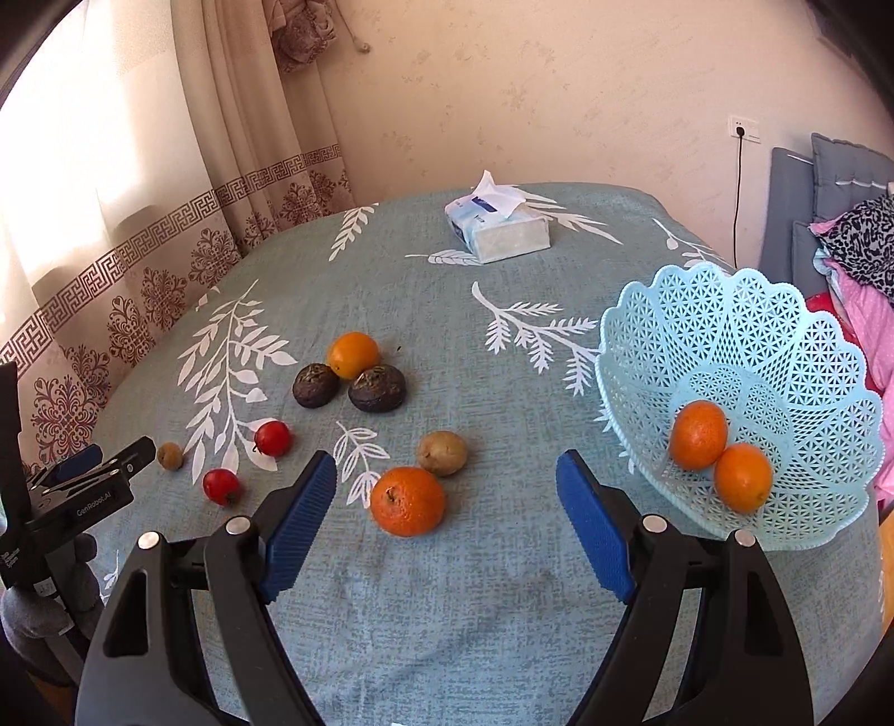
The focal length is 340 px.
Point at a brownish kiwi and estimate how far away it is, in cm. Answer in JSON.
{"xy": [442, 453], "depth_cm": 18.4}
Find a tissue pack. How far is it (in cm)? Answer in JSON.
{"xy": [498, 224], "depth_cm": 34.6}
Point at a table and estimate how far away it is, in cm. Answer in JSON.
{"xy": [447, 615], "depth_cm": 13.1}
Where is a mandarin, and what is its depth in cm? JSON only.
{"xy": [408, 501], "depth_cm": 15.6}
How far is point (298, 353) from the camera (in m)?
0.318
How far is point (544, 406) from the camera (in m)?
0.218
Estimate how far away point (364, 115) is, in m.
0.920
